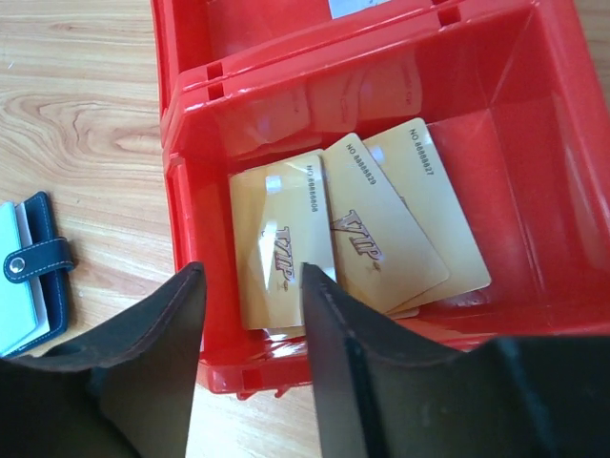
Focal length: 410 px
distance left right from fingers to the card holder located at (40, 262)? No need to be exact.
13 centimeters left
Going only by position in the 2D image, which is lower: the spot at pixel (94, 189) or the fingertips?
The fingertips
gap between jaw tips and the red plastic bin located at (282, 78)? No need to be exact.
8 centimeters
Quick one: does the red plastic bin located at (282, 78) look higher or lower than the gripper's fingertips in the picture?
Higher
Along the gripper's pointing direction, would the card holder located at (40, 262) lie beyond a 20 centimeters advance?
No
